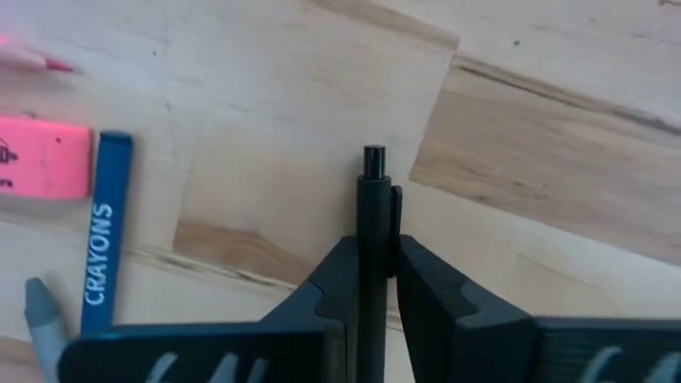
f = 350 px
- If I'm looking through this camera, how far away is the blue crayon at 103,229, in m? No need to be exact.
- Close to 0.10 metres.
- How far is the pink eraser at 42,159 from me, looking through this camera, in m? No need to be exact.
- Around 0.09 metres.
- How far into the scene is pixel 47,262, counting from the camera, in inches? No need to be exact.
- The camera is 4 inches from pixel 47,262.
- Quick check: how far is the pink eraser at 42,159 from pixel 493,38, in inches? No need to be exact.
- That's roughly 5 inches.
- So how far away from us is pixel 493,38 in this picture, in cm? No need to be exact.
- That's 10 centimetres.
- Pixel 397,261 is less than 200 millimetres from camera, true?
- Yep
